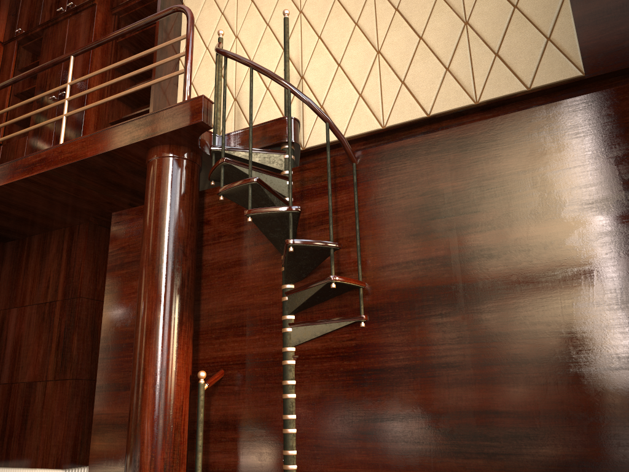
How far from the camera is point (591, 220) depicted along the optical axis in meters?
2.33

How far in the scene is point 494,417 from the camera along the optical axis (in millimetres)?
2310

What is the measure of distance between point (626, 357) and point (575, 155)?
0.89 meters

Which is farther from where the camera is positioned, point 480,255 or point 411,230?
point 411,230

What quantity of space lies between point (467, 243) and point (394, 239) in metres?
0.36

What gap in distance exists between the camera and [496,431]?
2.29 meters

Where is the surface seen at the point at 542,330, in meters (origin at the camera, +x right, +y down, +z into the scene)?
(0.97, 0.40, 2.31)

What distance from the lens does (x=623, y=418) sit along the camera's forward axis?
2096 millimetres

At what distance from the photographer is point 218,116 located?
137 inches

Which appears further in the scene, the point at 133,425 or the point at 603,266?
the point at 133,425

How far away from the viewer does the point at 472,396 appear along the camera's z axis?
2372 millimetres

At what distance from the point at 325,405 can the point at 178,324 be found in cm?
88

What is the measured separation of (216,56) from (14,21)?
3188 mm

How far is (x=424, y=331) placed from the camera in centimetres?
254

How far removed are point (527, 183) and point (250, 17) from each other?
9.55 ft

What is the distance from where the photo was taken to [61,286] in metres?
4.31

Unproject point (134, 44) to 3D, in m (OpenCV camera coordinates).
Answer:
(-1.61, -1.71, 4.87)

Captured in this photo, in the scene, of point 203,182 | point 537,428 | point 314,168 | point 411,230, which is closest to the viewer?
point 537,428

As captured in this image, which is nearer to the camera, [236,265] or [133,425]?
[133,425]

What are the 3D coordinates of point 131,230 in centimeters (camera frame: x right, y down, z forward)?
(-123, -4, 365)

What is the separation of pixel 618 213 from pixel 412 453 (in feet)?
4.48

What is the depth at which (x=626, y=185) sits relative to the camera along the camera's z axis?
7.56 ft

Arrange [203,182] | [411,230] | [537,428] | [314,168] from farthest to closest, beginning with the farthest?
[203,182]
[314,168]
[411,230]
[537,428]
